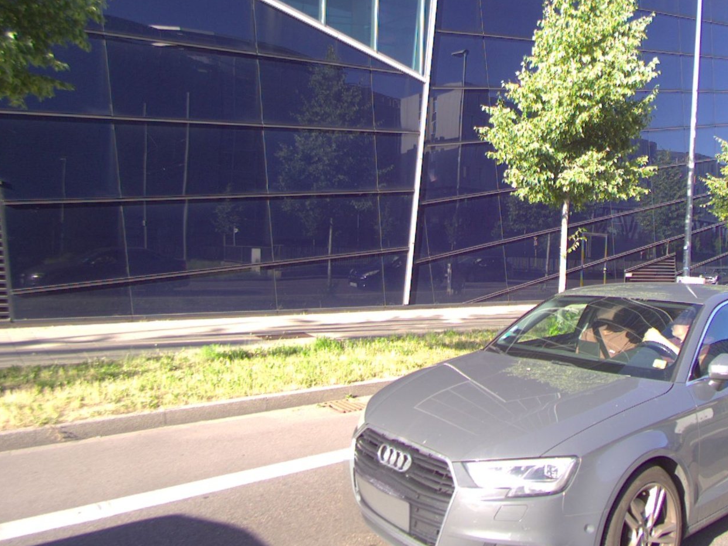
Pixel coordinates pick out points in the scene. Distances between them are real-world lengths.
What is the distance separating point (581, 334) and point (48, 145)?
906 cm

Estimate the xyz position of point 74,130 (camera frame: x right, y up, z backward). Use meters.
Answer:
(-4.73, 2.26, -10.22)

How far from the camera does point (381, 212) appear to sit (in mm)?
13611

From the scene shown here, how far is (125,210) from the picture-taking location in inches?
420

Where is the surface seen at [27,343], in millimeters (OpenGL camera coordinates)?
(-4527, -910, -8562)

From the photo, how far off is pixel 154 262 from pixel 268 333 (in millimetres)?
2644

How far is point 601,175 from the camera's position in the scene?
30.9 feet

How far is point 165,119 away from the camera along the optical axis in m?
10.9

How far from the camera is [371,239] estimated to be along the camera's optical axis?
13453 mm

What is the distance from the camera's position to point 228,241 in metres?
11.7

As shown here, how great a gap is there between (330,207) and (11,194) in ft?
18.6

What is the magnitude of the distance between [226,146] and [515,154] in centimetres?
554

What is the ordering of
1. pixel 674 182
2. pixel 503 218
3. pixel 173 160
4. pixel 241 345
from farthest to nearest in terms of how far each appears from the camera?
1. pixel 674 182
2. pixel 503 218
3. pixel 173 160
4. pixel 241 345

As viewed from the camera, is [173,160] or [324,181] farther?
[324,181]

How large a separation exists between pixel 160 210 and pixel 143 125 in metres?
1.46

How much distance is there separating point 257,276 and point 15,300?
3985mm

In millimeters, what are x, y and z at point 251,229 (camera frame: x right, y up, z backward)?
(-2197, 827, -11919)

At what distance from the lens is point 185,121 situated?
441 inches

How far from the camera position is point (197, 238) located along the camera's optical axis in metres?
11.3

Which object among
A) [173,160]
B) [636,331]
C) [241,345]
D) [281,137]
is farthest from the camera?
[281,137]

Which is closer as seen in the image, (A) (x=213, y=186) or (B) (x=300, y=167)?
(A) (x=213, y=186)

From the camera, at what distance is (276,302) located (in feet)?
40.3
